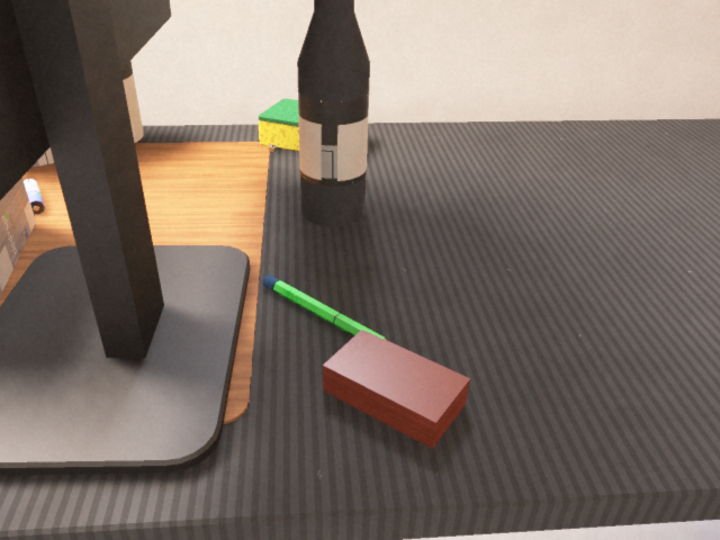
Report the depth value at the battery at pixel [34, 196].
Around 55.5 cm
Report the depth value at the block at pixel [396, 386].
Around 36.2 cm
Report the depth value at the monitor at pixel [43, 344].
Around 39.6 cm
Report the depth value at pixel [54, 78].
Around 29.0 cm
Report the depth value at the pencil at pixel [315, 306].
Around 44.5 cm
Report the depth value at pixel [363, 486].
Around 32.9 cm
